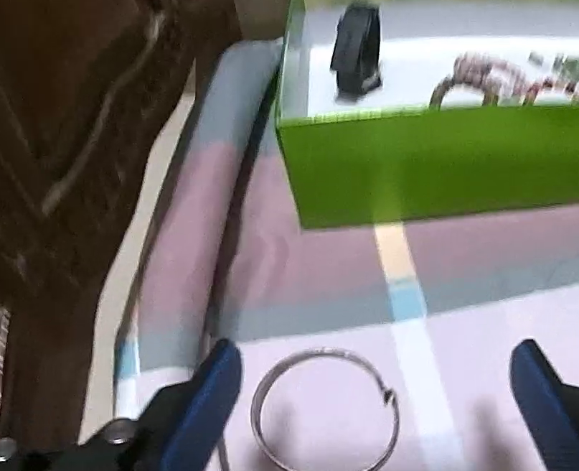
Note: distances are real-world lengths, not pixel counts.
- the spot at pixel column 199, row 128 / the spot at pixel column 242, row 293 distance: 0.104 meters.
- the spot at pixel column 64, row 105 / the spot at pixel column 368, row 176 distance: 0.137 meters.
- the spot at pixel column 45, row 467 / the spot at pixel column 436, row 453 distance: 0.141 meters.
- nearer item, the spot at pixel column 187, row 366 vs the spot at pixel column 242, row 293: The spot at pixel column 187, row 366.
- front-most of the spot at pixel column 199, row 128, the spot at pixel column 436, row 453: The spot at pixel column 436, row 453.
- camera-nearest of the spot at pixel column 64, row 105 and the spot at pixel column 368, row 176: The spot at pixel column 64, row 105.
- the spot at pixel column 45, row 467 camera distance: 0.073 meters.
